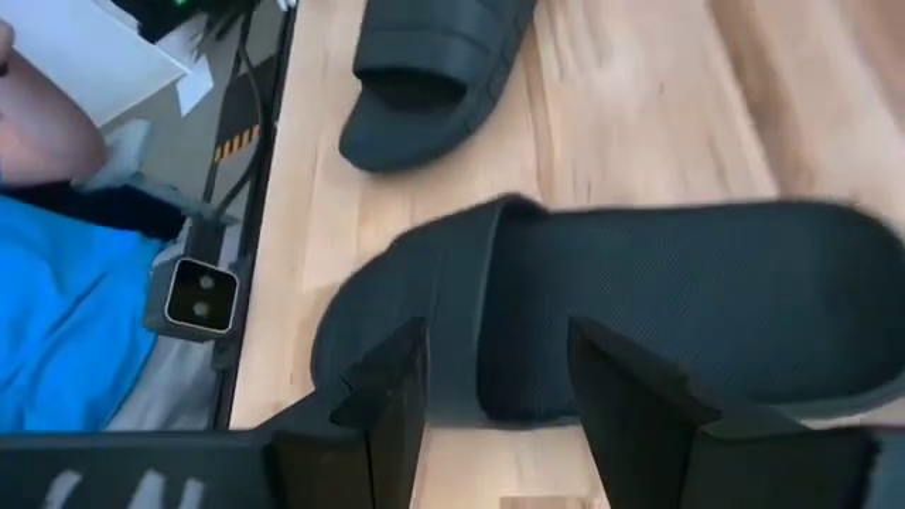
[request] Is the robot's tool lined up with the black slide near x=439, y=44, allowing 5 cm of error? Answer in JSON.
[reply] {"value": false}
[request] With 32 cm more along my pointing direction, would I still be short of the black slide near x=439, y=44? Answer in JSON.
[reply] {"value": false}
